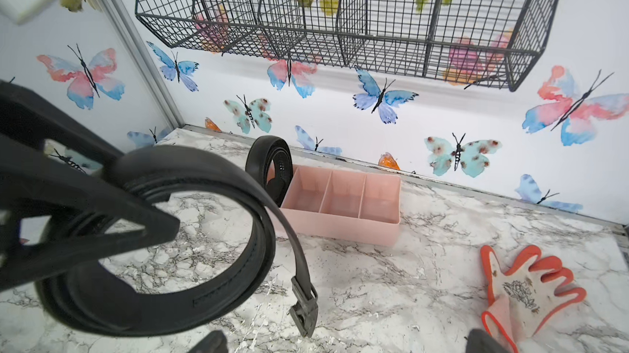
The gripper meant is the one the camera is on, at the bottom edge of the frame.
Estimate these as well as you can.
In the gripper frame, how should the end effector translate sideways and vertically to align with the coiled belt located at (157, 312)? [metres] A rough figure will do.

0.14 to the left and 0.06 down

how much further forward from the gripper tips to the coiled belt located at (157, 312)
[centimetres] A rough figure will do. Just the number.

7

